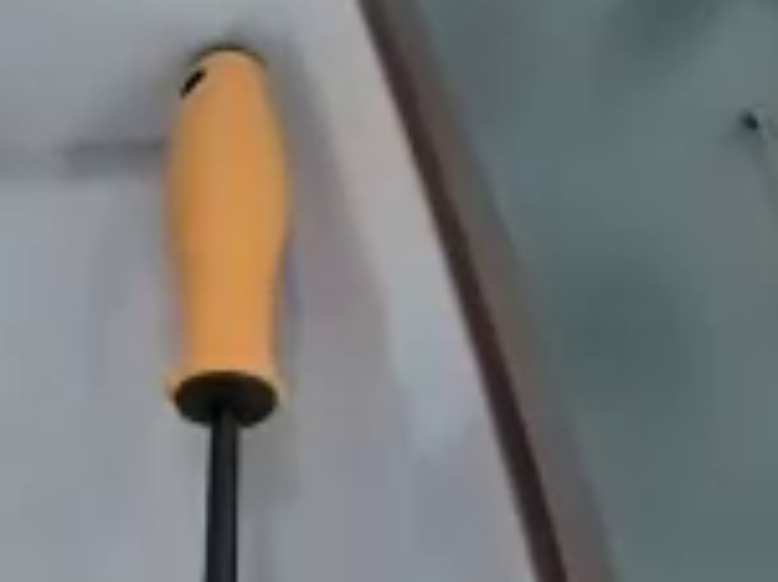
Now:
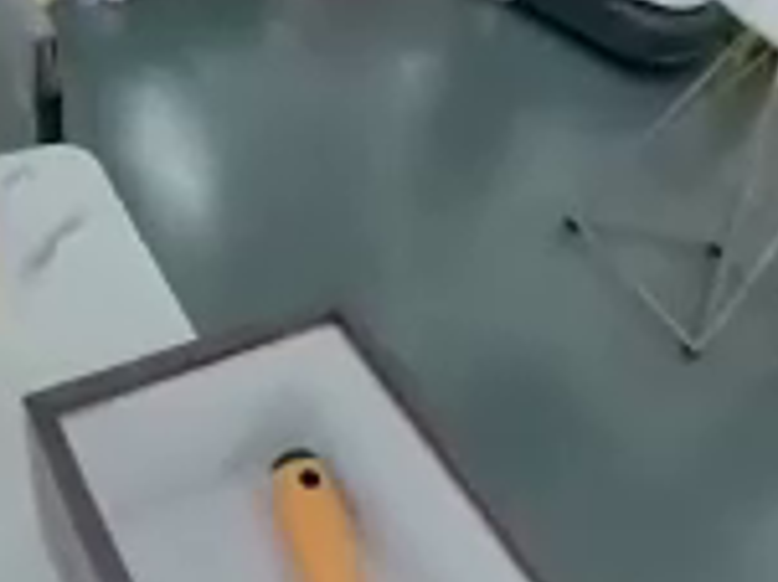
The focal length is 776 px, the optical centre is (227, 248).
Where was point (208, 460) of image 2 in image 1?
[105, 120]
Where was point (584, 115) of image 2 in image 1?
out of view
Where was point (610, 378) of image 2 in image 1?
[736, 300]
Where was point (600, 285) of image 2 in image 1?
[759, 199]
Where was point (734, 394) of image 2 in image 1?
out of view
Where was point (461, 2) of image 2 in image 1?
out of view
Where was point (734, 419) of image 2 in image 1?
out of view
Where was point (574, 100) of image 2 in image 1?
out of view
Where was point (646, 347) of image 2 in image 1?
out of view
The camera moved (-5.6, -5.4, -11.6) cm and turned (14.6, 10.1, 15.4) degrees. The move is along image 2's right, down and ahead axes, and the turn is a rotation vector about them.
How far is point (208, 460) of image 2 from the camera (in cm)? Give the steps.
Same point in image 1: (105, 120)
Lens distortion: small
Corrected for the turn = (105, 120) rotated by (-14.6, -10.1, -15.4) degrees = (-43, 374)
Parallax in x = -43 - 208 = -251 px
Pixels from centre = -43 - 227 = -270 px
Depth = (focal length · move right - pixels from centre · move ahead) / parallax = (776 · (-5.6) - (-270) · (-11.6)) / (-251) = (-4345.6 - 3132) / (-251) = -7477.6 / (-251) = 29.8 cm
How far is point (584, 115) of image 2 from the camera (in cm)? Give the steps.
Same point in image 1: out of view, so can't triangulate
Estimated depth ≈ 206.7 cm
